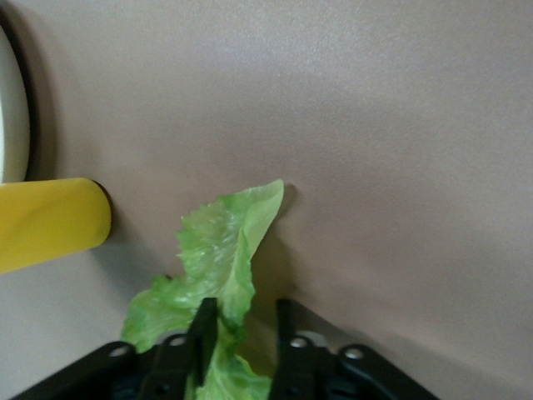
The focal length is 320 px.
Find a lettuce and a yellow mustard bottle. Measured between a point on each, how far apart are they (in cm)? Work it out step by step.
Lettuce: pixel (221, 237), depth ~ 15.5 cm
Yellow mustard bottle: pixel (60, 217), depth ~ 17.8 cm
Gap in the image plane ~ 9.4 cm
Depth gap = 17.8 - 15.5 = 2.3 cm
Total distance = sqrt(gap in the image plane**2 + depth gap**2) = sqrt(9.4**2 + 2.3**2) = 9.7 cm
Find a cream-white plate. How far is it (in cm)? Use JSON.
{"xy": [13, 103], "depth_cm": 20.2}
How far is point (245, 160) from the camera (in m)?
0.15
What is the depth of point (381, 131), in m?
0.12
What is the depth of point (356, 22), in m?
0.12
